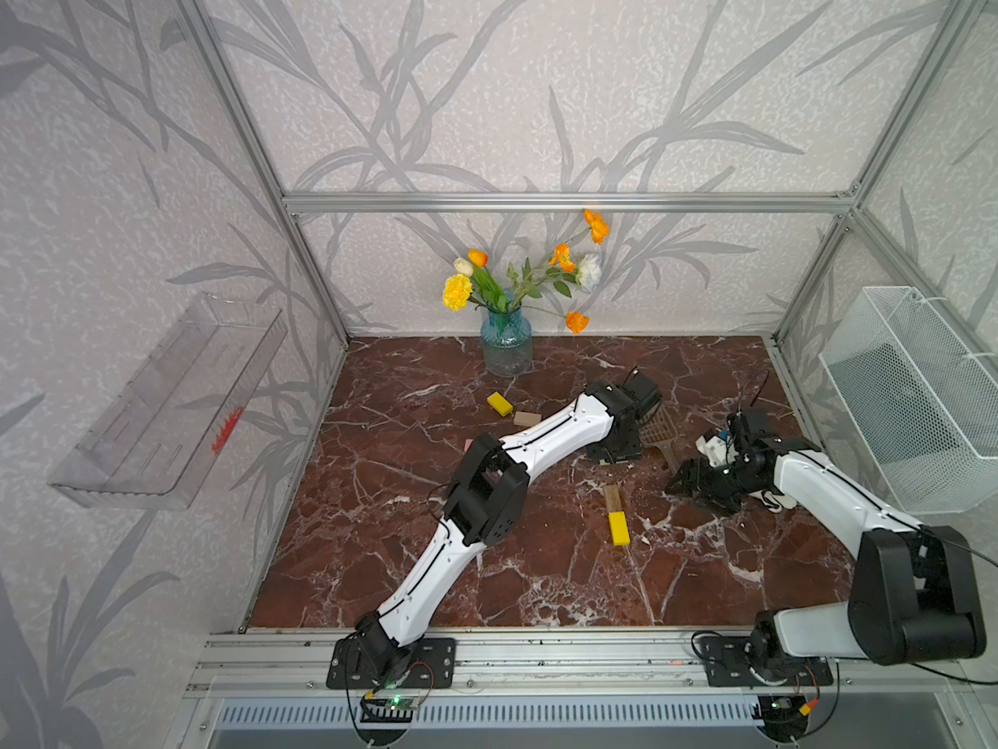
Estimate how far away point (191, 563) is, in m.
0.752
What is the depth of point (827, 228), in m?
1.033
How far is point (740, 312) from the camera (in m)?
1.229
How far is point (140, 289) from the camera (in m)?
0.652
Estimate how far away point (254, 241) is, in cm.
90.5
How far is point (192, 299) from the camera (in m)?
0.748
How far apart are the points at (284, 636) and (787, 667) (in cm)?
83.2
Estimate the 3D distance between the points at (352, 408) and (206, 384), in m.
0.339
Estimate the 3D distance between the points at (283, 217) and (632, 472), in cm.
91.3
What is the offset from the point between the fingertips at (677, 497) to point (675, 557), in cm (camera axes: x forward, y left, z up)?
-0.4, 0.5, -11.4
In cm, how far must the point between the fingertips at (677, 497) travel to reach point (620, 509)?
11.6
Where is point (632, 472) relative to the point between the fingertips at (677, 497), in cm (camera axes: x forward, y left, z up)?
11.2, 6.3, 2.4
